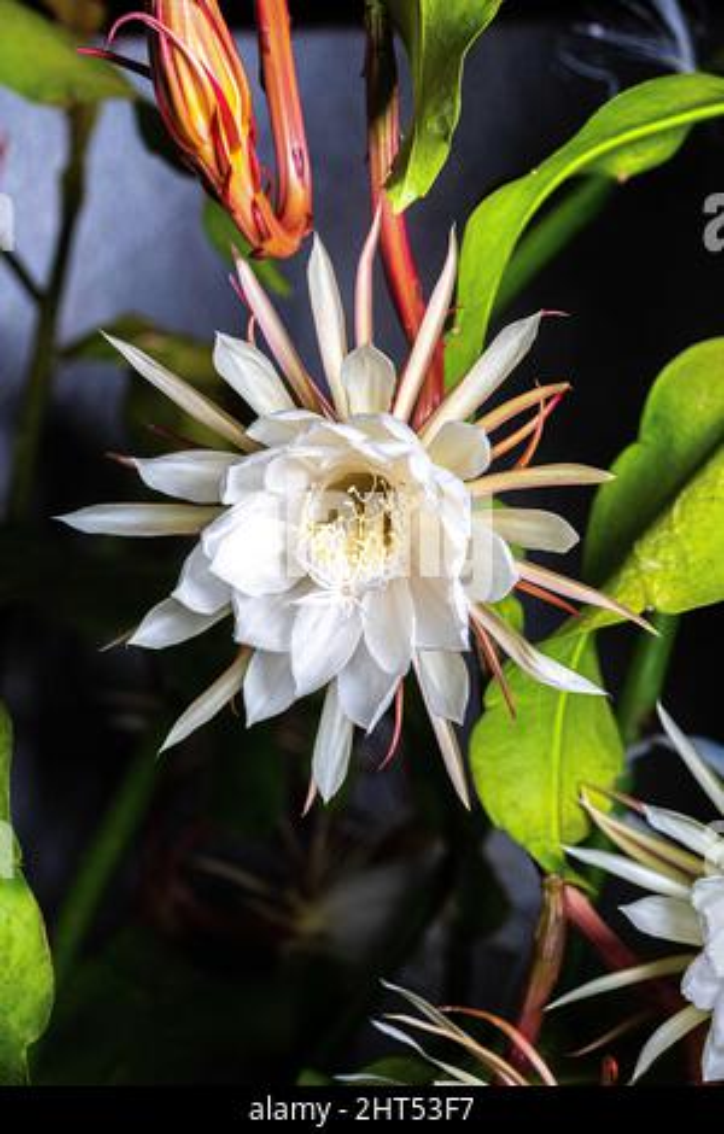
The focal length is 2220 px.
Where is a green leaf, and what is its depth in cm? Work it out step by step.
Location: (546, 756)
Endpoints: (529, 852), (565, 638)
Apparent span = sqrt((565 - 529)**2 + (852 - 638)**2) = 217 px
Actual span ~ 6.5 cm
Distance from the camera = focal length * actual span / apparent span = 2220 * 6.5 / 217 = 66.5 cm
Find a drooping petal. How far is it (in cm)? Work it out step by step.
Location: (428, 336)
Endpoints: (401, 418), (454, 235)
Apparent span = sqrt((454 - 401)**2 + (418 - 235)**2) = 191 px
Actual span ~ 5.2 cm
Distance from the camera = focal length * actual span / apparent span = 2220 * 5.2 / 191 = 60.4 cm
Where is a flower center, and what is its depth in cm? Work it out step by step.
Location: (355, 534)
Endpoints: (334, 589), (377, 474)
Apparent span = sqrt((377 - 334)**2 + (589 - 474)**2) = 123 px
Actual span ~ 3.4 cm
Distance from the camera = focal length * actual span / apparent span = 2220 * 3.4 / 123 = 61.4 cm
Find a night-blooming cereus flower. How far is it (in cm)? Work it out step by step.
Location: (348, 524)
Endpoints: (314, 244), (464, 799)
Apparent span = sqrt((464 - 314)**2 + (799 - 244)**2) = 575 px
Actual span ~ 15.6 cm
Distance from the camera = focal length * actual span / apparent span = 2220 * 15.6 / 575 = 60.2 cm
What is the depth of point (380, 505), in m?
0.61
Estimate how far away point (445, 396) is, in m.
0.61
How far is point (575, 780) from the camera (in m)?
0.67
